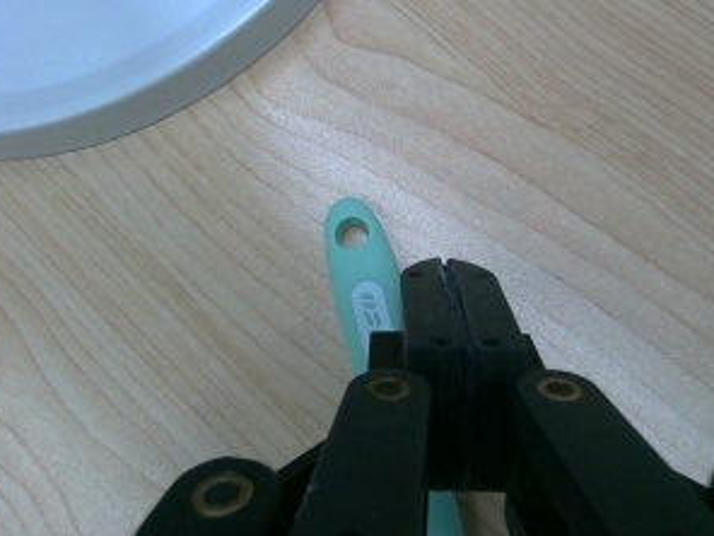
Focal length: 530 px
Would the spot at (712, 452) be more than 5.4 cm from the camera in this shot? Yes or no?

Yes

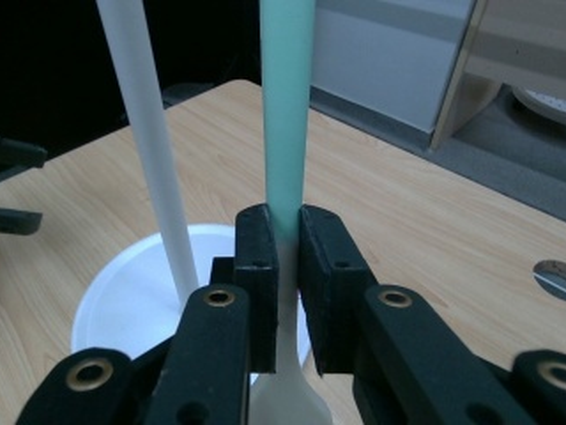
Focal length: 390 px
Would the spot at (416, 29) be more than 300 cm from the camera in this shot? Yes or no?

No

